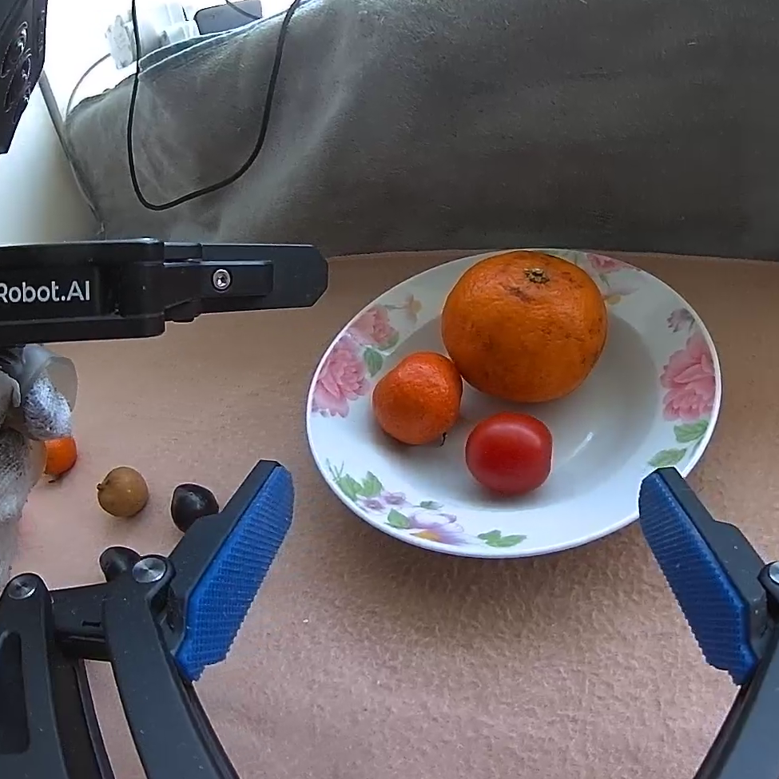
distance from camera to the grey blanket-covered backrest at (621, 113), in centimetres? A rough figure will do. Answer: ~22 centimetres.
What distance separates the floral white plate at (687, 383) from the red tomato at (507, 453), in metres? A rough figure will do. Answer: ~0.08 metres.
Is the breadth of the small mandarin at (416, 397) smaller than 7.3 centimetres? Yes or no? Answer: Yes.
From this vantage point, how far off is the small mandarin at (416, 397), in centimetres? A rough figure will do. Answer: ~20 centimetres.
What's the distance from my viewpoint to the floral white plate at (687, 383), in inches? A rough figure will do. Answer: ~7 inches.
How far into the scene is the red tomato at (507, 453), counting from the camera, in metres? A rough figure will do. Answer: ~0.18 metres.
